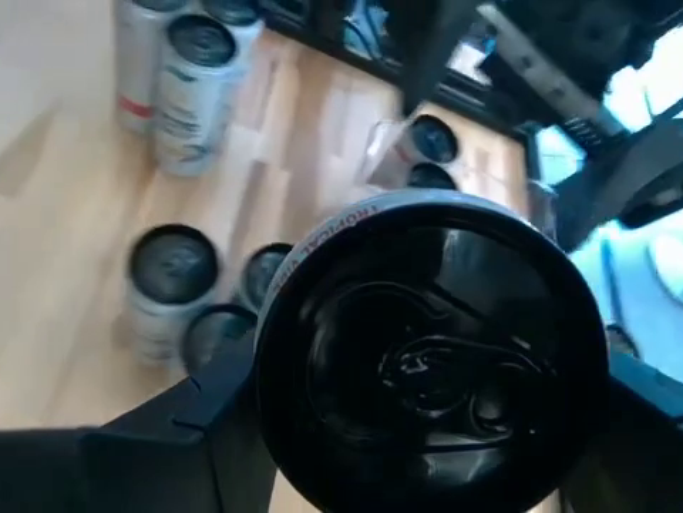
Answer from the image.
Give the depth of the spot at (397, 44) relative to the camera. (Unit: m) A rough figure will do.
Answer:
0.21
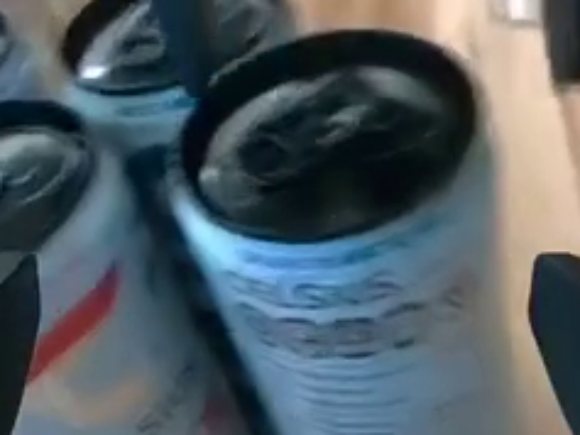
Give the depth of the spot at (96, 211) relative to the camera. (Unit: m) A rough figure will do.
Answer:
0.15
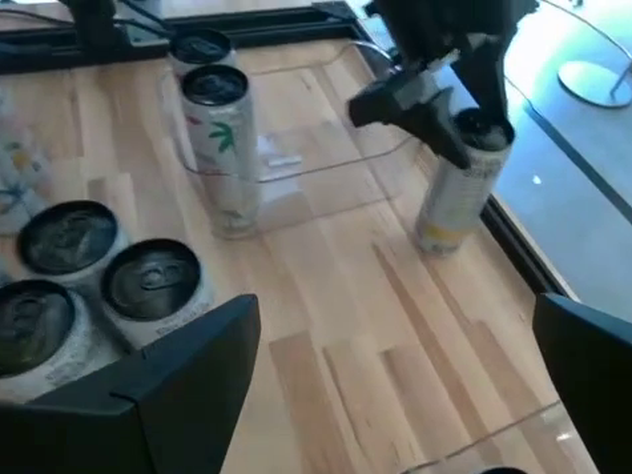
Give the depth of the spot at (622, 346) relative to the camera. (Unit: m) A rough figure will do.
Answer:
0.07
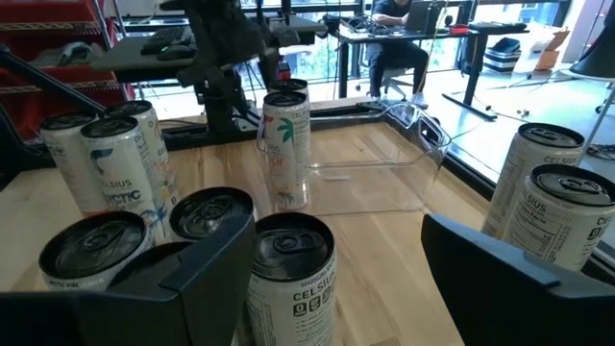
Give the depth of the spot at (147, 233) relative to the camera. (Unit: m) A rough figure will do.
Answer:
0.19
